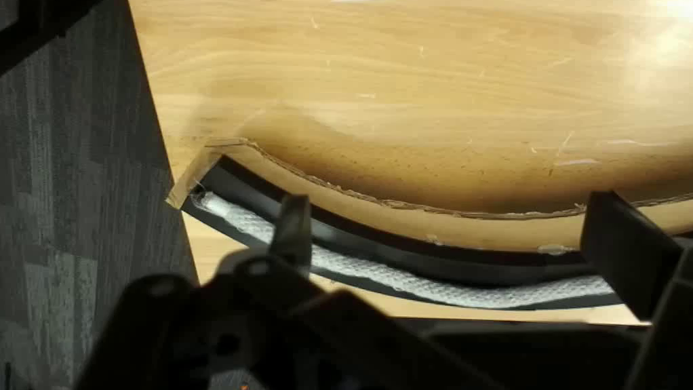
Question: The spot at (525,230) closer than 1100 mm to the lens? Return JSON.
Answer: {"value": true}

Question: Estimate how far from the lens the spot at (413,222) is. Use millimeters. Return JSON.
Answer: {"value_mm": 502}

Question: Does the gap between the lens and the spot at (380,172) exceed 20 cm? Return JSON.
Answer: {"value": true}

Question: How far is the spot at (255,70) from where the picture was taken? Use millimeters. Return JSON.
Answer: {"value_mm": 476}

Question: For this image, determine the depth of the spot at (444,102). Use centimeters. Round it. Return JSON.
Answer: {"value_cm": 47}

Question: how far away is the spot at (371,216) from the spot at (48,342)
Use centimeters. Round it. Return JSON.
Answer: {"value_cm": 218}

